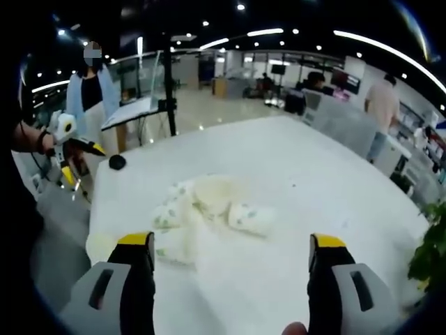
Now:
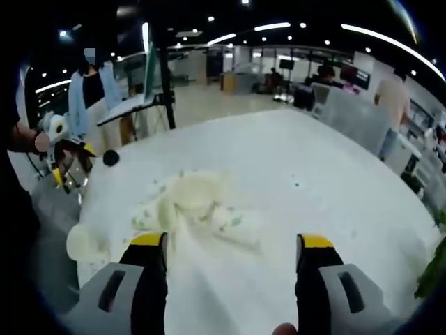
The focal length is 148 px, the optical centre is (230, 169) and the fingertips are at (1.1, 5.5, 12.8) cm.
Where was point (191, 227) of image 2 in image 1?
[209, 223]
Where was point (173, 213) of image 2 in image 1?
[191, 211]
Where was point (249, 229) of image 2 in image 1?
[263, 221]
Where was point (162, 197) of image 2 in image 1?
[184, 198]
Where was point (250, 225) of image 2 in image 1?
[264, 219]
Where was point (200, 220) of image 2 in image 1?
[218, 216]
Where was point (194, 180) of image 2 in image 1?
[214, 181]
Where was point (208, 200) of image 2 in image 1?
[225, 199]
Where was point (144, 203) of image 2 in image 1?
[166, 203]
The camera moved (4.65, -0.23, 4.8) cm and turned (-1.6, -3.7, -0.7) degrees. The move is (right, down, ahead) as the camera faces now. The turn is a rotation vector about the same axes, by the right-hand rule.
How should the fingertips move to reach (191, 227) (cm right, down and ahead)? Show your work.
Same point in image 1: (209, 223)
Lens distortion: too large to triangulate
Depth ≈ 26.0 cm
Right of the camera ≈ -7.5 cm
Down from the camera ≈ 11.1 cm
From the fingertips = (right, down, depth) - fingertips = (-7.5, 11.1, 26.0) - (1.1, 5.5, 12.8) = (-8.6, 5.6, 13.2) cm
Between the fingers? no
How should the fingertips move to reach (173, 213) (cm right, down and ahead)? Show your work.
Same point in image 1: (191, 211)
Lens distortion: too large to triangulate
Depth ≈ 25.4 cm
Right of the camera ≈ -10.7 cm
Down from the camera ≈ 8.2 cm
From the fingertips = (right, down, depth) - fingertips = (-10.7, 8.2, 25.4) - (1.1, 5.5, 12.8) = (-11.8, 2.7, 12.6) cm
Between the fingers? no
